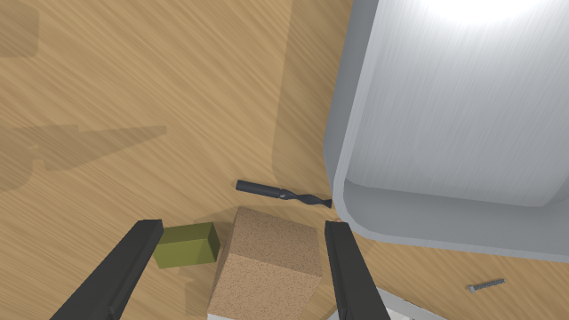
Query: how far in front of the tool tip is the box at (266, 268), along the approach
Result: 11.2 centimetres
Query: Report the distance the bin at (454, 125) lies ahead of the fingertips along the gripper's heading.
Result: 17.3 centimetres
Query: Give me the in-plane correction for aiming the gripper at the box at (188, 245).
Result: 8.1 centimetres to the left, 14.3 centimetres down
Query: Please tell me the depth of the drill bit at (279, 193) as seen from the camera.
Result: 31.3 centimetres
